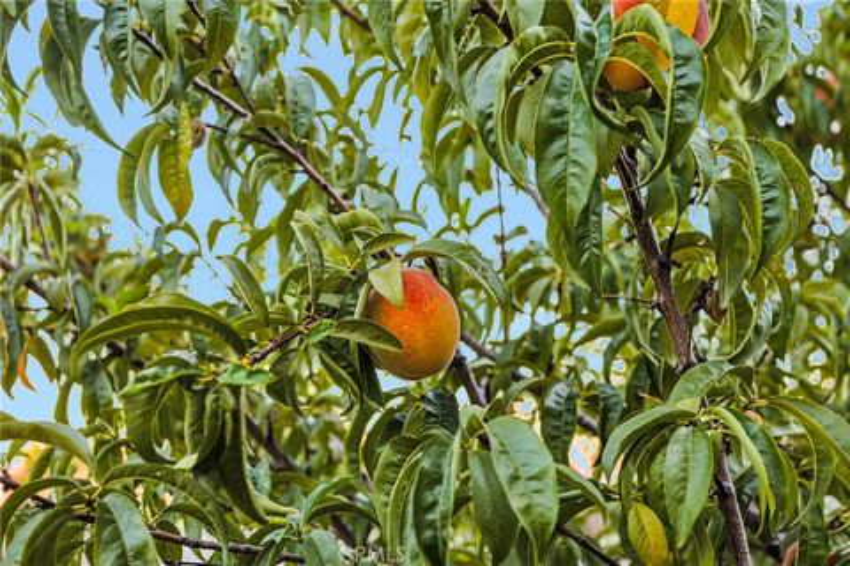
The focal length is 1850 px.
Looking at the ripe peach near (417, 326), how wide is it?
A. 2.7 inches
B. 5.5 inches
A

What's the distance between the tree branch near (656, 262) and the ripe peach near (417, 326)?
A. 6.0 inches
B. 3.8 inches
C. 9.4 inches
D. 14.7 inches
A

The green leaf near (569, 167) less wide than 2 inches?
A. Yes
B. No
A

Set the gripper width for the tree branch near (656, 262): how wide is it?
0.5 inches

